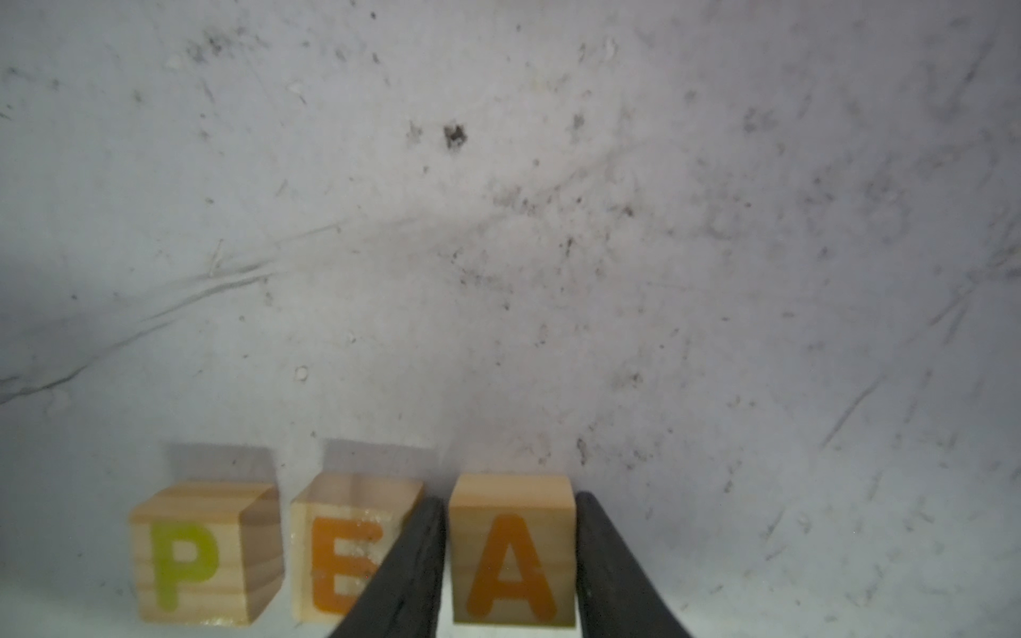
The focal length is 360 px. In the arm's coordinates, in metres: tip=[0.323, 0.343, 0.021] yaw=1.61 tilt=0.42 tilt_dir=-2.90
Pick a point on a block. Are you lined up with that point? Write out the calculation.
Block: at (512, 514)
Where the gripper would land: (506, 515)
Offset right in the image ≈ 0.002 m
Offset up in the image ≈ 0.006 m
Image right, in the arm's axes = (cos(yaw), sin(yaw)) = (cos(1.61), sin(1.61)) = (-0.039, 0.999)
Image up, in the arm's axes = (-sin(yaw), cos(yaw)) = (-0.999, -0.039)
Move = offset right × image right + offset up × image up = 0.002 × (-0.039, 0.999) + 0.006 × (-0.999, -0.039) = (-0.006, 0.002) m
New position = tip + move = (0.323, 0.343) + (-0.006, 0.002) = (0.317, 0.345) m
Length of the move = √((-0.006)² + 0.002²) = 0.006 m
Lined up (within 0.02 m)? 0.006 < 0.02, so yes
